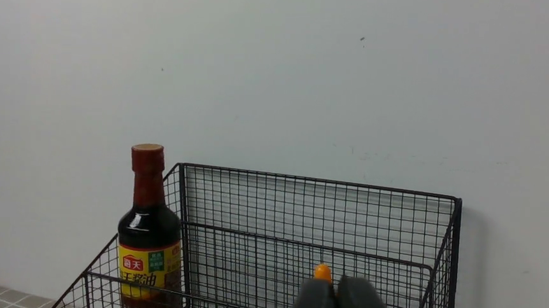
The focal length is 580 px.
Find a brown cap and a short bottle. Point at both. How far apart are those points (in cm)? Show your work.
Brown cap: pixel (148, 152), depth ~ 62.5 cm
Short bottle: pixel (148, 223), depth ~ 63.6 cm
Gap in the image plane ~ 7.8 cm
Depth gap = 63.6 - 62.5 = 1.1 cm
Straight-line distance = sqrt(gap in the image plane**2 + depth gap**2) = sqrt(7.8**2 + 1.1**2) = 7.9 cm
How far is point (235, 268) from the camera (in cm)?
75.6
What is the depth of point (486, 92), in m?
0.582
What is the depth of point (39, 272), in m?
0.906
